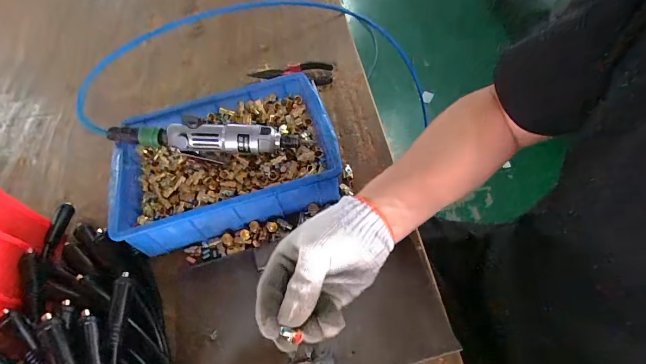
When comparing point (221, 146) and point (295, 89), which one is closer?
point (221, 146)

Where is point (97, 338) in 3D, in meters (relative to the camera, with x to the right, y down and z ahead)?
(-0.224, 0.155, 0.332)

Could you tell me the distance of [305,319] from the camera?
27.7 centimetres

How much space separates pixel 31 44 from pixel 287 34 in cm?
70.3

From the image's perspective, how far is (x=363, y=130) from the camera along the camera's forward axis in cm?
55.2

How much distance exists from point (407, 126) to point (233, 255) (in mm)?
1430

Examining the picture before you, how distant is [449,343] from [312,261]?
203mm

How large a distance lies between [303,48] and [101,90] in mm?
389

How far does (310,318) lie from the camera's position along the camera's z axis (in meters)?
0.279

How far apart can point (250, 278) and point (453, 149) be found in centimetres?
29.0

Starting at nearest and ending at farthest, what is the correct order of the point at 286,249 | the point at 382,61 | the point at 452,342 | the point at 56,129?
the point at 286,249 → the point at 452,342 → the point at 56,129 → the point at 382,61

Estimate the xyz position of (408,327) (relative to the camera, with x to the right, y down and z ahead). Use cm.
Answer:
(9.5, 16.3, 37.9)

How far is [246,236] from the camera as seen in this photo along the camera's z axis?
1.465 ft

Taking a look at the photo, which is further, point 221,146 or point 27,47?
point 27,47

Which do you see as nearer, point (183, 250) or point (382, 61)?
point (183, 250)

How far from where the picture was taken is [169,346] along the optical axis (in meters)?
0.390

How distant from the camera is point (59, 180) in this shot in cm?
54.4

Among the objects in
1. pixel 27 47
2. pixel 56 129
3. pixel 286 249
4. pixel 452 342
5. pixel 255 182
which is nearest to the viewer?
pixel 286 249

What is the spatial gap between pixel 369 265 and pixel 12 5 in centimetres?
108.1

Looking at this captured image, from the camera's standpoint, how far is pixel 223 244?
44.4cm

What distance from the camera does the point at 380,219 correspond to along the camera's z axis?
328 mm

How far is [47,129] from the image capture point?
0.626 meters

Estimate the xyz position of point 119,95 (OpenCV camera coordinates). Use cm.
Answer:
(-37.3, -15.8, 60.6)
